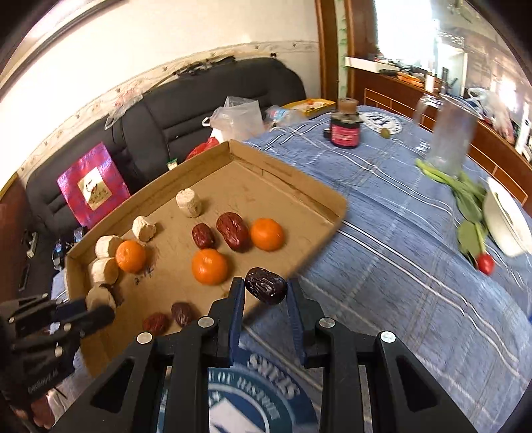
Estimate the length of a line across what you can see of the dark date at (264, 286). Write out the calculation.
Physical size ≈ 1.8 cm
Endpoints: (258, 299), (272, 272)
Size in pixels = √((272 - 258)² + (299 - 272)²) = 30 px
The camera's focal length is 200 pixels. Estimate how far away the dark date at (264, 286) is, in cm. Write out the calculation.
Distance = focal length · physical size / size in pixels = 200 · 1.8 / 30 = 12.0 cm
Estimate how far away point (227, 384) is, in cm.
13.0
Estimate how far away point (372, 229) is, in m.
0.210
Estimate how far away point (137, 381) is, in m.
0.041
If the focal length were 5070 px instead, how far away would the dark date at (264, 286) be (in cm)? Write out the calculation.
Distance = focal length · physical size / size in pixels = 5070 · 1.8 / 30 = 304.2 cm
